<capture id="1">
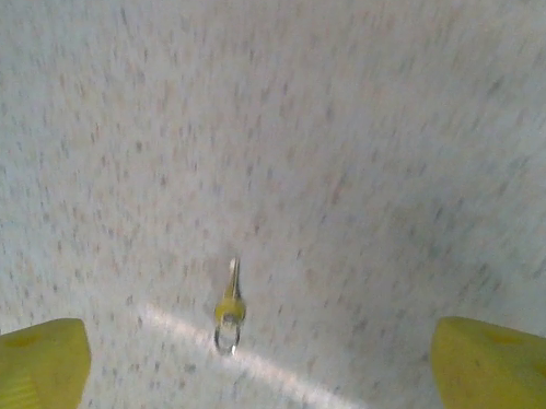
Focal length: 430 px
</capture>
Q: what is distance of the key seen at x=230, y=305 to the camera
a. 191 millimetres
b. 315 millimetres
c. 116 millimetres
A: a
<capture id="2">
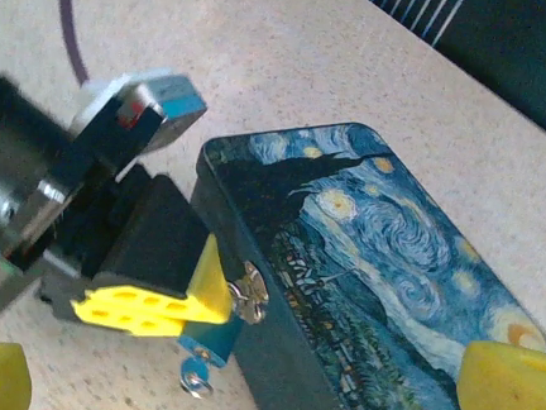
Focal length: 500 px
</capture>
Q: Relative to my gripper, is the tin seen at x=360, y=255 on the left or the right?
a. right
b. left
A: a
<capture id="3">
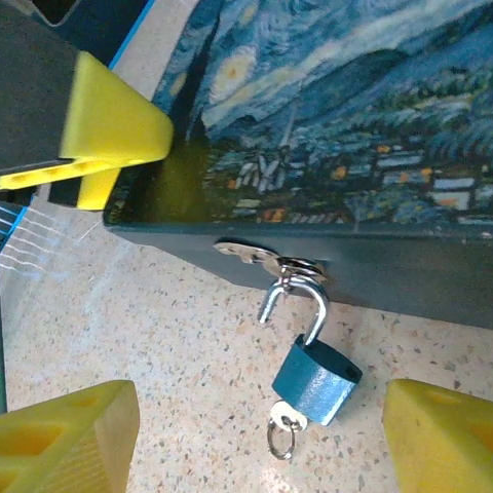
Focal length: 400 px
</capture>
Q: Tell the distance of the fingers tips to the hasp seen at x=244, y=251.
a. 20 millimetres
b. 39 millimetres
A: b
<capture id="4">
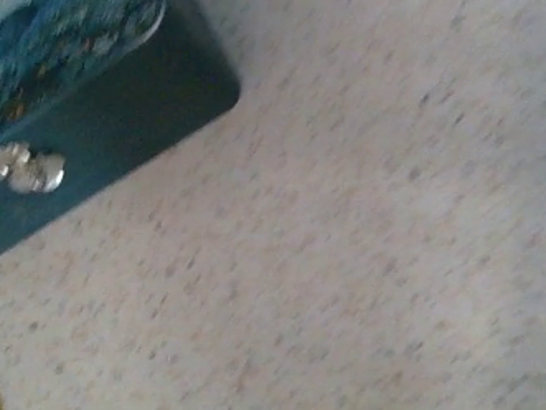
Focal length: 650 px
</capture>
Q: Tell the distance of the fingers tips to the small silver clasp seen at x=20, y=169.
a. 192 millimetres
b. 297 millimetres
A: a
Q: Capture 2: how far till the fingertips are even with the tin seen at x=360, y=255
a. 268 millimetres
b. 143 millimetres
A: b
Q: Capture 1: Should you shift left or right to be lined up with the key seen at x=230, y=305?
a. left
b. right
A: a
